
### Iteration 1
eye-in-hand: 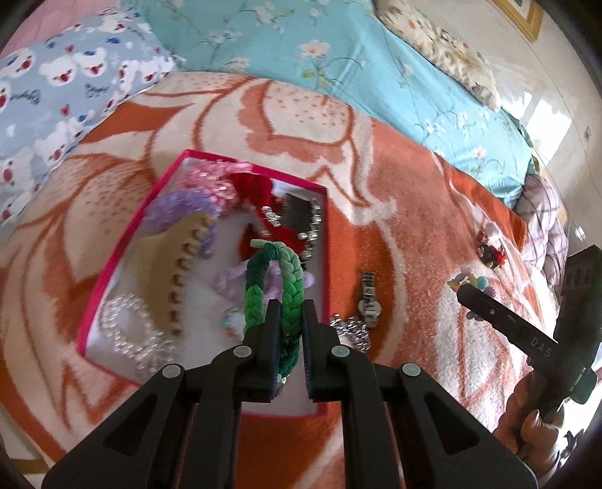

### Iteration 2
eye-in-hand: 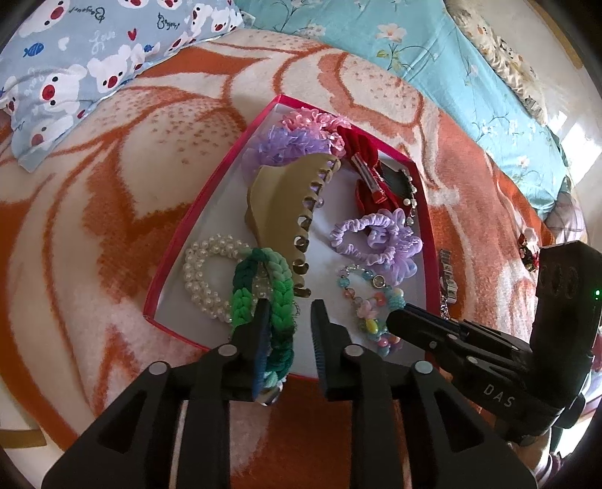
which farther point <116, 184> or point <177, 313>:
Point <116, 184>
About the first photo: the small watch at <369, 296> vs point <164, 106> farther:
Point <164, 106>
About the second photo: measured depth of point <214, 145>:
21.0 cm
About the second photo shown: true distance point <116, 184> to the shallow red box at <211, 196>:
9.1 cm
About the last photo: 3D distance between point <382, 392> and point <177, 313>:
11.3 cm
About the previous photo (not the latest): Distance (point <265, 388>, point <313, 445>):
15.5 cm
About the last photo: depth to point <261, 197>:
15.1 cm
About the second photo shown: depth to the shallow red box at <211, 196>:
16.1 cm
